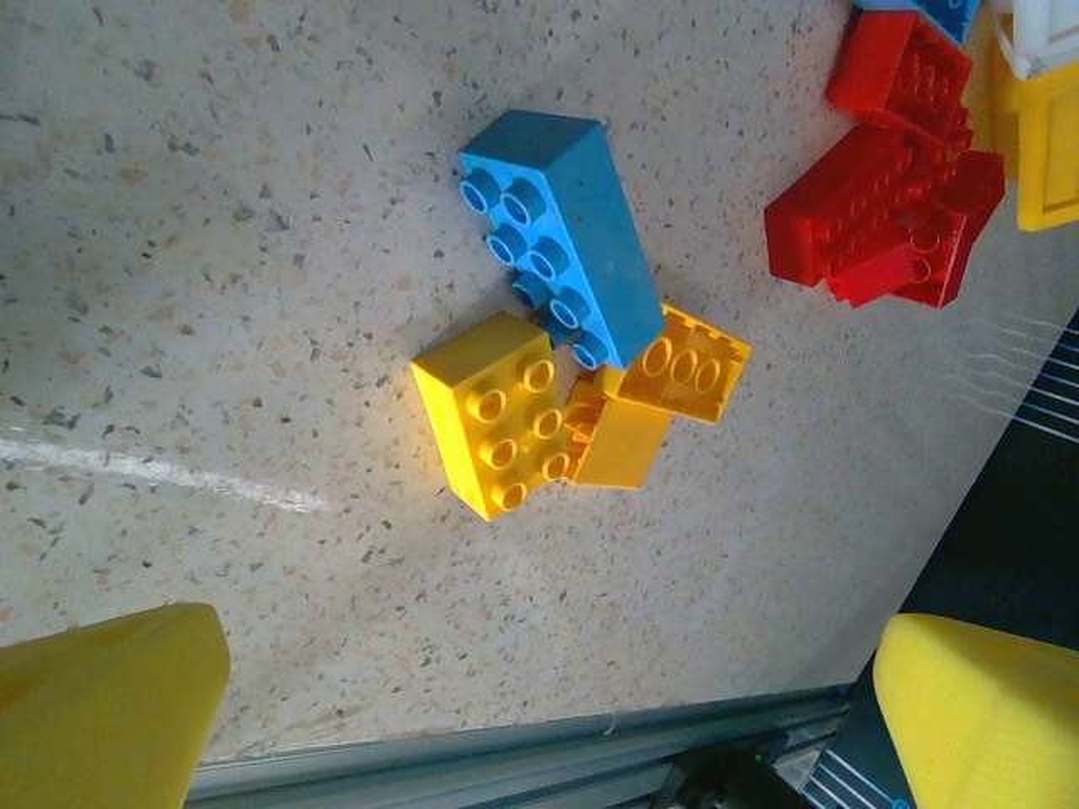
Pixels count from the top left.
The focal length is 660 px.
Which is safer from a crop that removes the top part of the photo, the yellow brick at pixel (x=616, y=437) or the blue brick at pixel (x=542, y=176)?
the yellow brick
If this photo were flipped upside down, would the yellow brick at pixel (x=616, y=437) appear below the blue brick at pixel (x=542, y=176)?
no
